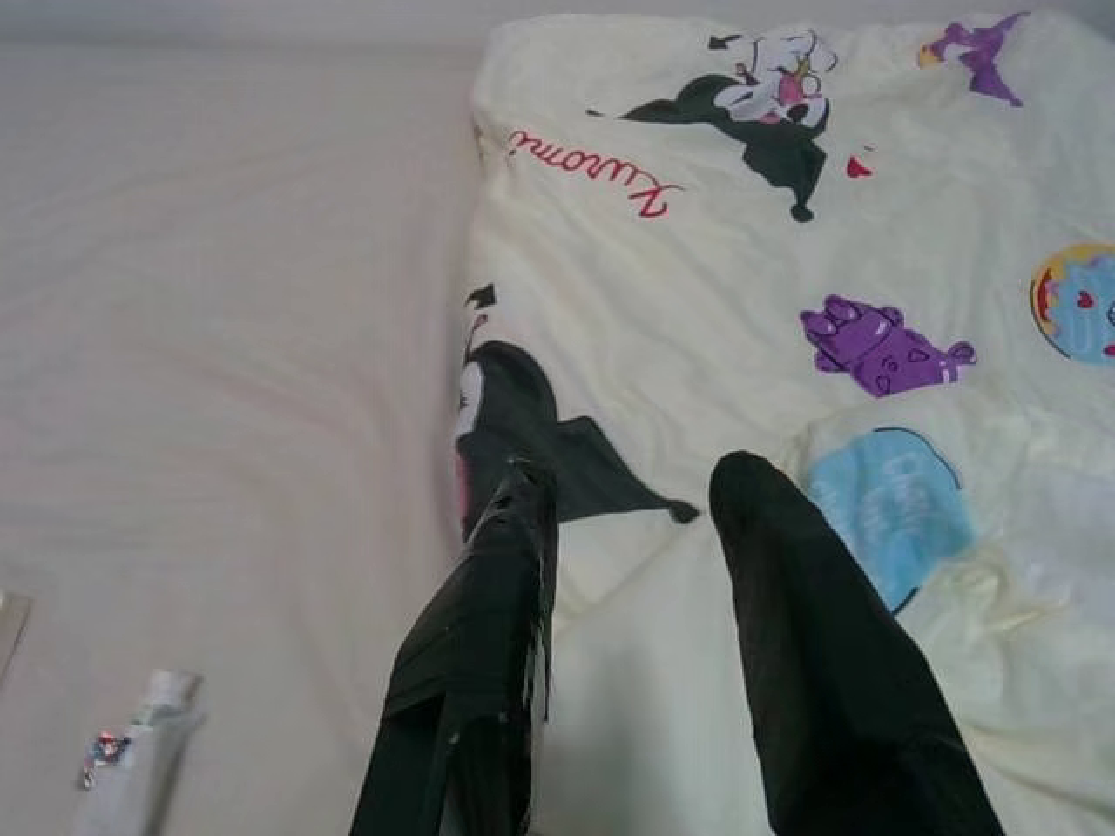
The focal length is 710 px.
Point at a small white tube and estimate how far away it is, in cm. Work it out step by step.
Location: (140, 756)
Opposite edges: (93, 740), (179, 770)
Size in pixels = √((179 - 93)² + (770 - 740)²) = 91 px
True size ≈ 2.9 cm
Distance from the camera = focal length · true size / size in pixels = 710 · 2.9 / 91 = 22.6 cm
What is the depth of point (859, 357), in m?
0.299
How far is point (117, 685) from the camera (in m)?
0.231
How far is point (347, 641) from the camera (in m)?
0.243
